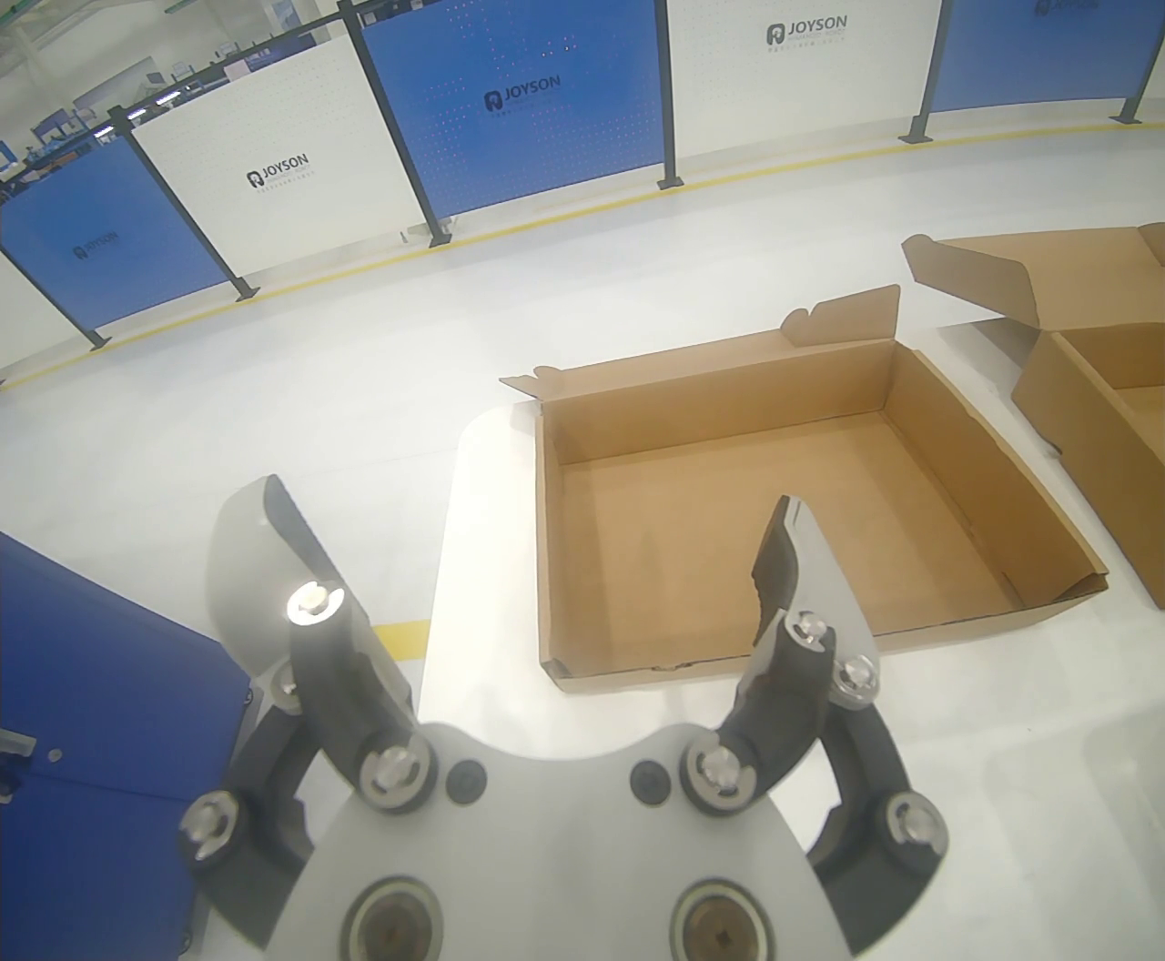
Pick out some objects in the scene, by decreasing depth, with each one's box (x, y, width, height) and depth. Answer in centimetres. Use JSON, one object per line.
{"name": "white partition panel", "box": [137, 36, 286, 239], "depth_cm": 235.6}
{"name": "blue partition panel", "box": [365, 0, 299, 217], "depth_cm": 221.7}
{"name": "white partition panel", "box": [668, 0, 272, 157], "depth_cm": 213.3}
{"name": "open cardboard box", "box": [503, 287, 603, 402], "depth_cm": 39.0}

